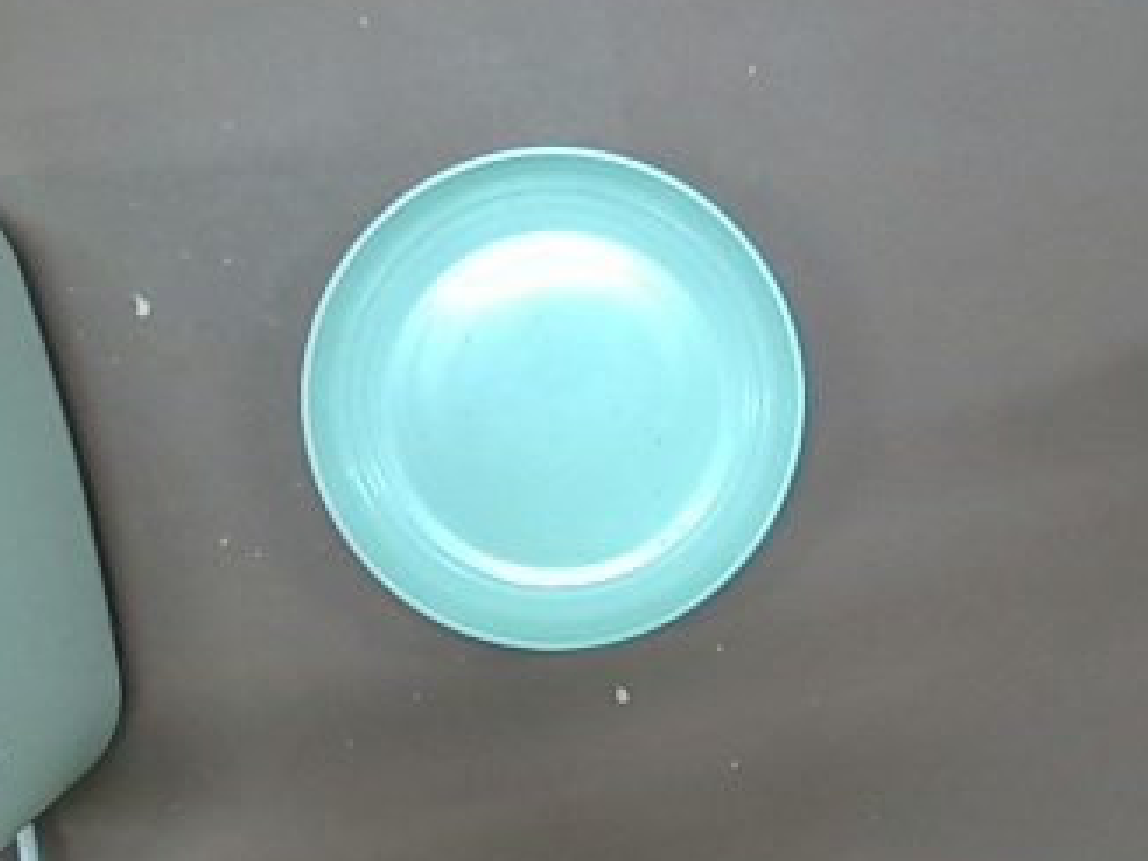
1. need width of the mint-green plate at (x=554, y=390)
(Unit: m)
0.199 m.
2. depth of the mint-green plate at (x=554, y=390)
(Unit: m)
0.555 m.
